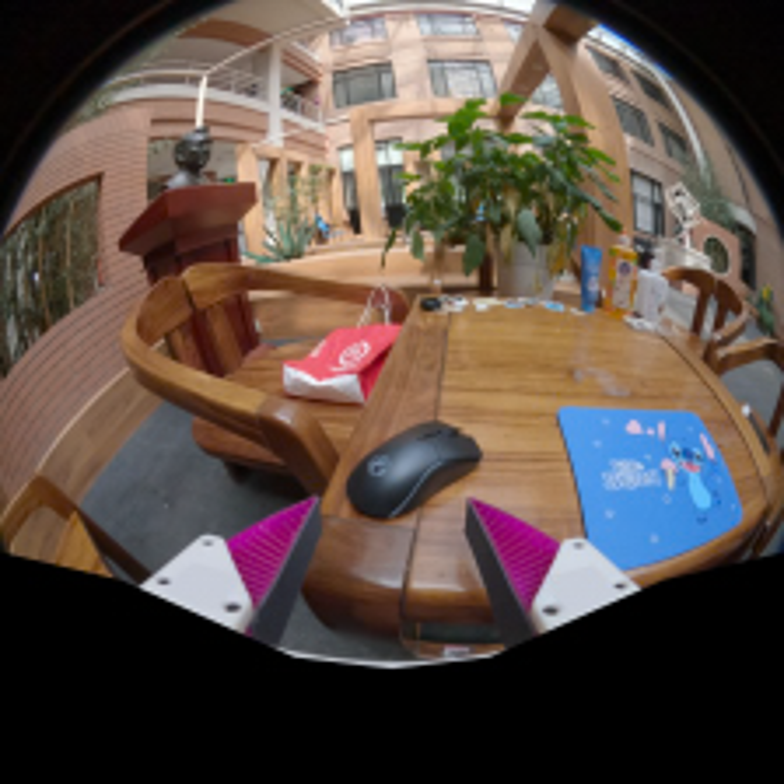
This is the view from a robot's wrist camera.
Tell me the width of the dark mouse near column 411, row 467 in the real world. Use a full sentence. Answer: The dark mouse near column 411, row 467 is approximately 2.3 inches in width.
distance from camera to the dark mouse near column 411, row 467? Use a full sentence. Answer: The camera depth at the dark mouse near column 411, row 467 is 9.2 inches.
